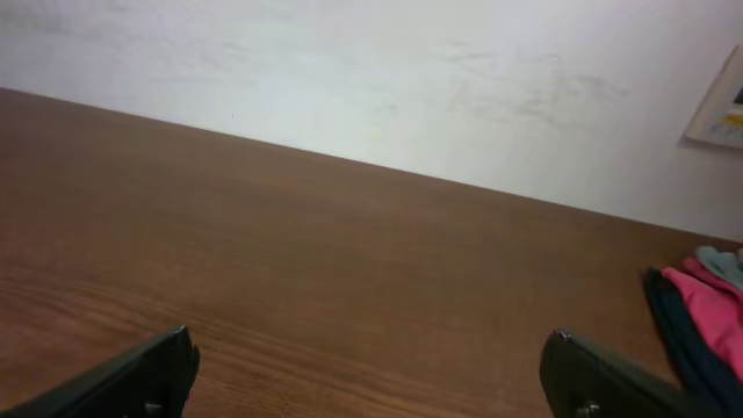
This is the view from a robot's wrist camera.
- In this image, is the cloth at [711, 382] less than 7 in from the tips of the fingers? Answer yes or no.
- No
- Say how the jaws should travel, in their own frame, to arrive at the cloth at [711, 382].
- Right: 11.2 in, down: 7.5 in, forward: 6.0 in
